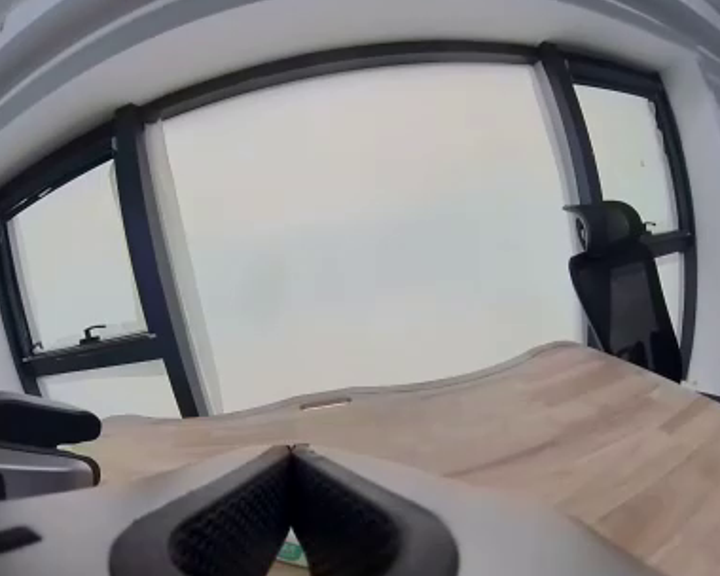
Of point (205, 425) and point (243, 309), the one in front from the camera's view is point (205, 425).
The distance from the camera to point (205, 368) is 96.1 centimetres.
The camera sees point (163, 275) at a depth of 83.2 centimetres.
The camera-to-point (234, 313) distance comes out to 95.8 centimetres.
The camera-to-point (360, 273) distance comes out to 101.4 centimetres.
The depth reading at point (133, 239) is 77.9 centimetres.
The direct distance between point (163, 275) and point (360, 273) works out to 69.2 centimetres.
